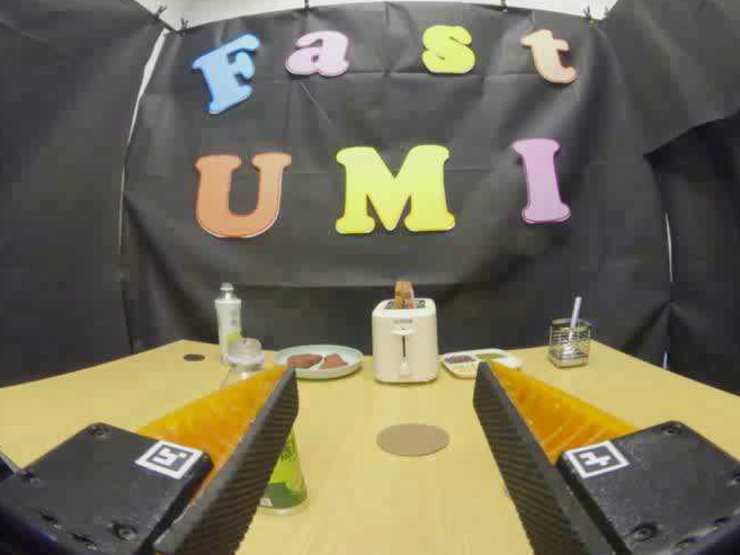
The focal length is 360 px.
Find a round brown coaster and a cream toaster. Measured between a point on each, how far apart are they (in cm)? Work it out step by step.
Round brown coaster: at (413, 439), depth ≈ 39.5 cm
Cream toaster: at (404, 340), depth ≈ 63.1 cm
Difference in the image plane ≈ 8.2 cm
Depth difference = 63.1 - 39.5 = 23.6 cm
Straight-line distance = √(difference in the image plane² + depth difference²) = √(8.2² + 23.6²) = 25.0 cm
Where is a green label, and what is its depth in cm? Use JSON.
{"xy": [284, 480], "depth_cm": 21.8}
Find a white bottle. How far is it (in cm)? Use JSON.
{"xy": [228, 319], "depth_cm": 71.0}
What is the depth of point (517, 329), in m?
0.961
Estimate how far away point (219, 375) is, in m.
0.615
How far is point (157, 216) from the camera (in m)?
0.934
